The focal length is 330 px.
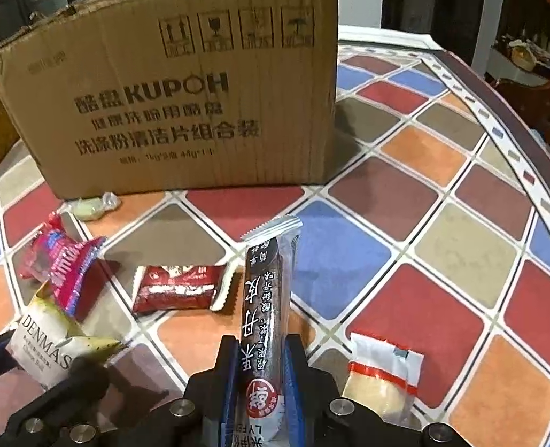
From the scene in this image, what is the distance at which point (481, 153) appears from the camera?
10.78 inches

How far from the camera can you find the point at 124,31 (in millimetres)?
145

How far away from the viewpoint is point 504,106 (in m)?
0.343

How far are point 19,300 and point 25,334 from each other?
114 mm

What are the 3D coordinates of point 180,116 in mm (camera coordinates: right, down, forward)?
(-58, -68, 193)

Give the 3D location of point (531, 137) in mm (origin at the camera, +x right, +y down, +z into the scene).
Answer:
(307, -112, 298)

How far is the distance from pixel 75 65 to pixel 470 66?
9.530 ft

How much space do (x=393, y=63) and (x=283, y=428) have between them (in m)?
0.476

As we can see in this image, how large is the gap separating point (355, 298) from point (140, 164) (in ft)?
0.563

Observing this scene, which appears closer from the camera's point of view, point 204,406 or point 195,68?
point 204,406

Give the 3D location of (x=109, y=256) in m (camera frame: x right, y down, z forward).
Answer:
(-0.116, 0.021, 0.209)

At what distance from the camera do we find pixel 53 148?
0.663 ft

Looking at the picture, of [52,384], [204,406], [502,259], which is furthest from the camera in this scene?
[502,259]

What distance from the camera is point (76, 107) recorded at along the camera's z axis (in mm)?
179

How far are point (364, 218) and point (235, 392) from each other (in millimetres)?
158

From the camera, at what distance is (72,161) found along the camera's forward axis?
0.703 ft

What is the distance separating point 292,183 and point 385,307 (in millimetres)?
115

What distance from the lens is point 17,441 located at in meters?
0.061

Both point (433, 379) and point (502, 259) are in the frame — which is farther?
point (502, 259)

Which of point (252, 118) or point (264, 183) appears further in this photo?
point (264, 183)

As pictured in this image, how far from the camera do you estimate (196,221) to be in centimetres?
22.6

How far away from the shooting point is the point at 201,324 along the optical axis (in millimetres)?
175

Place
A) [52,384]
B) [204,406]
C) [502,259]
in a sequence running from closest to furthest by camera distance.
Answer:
1. [204,406]
2. [52,384]
3. [502,259]
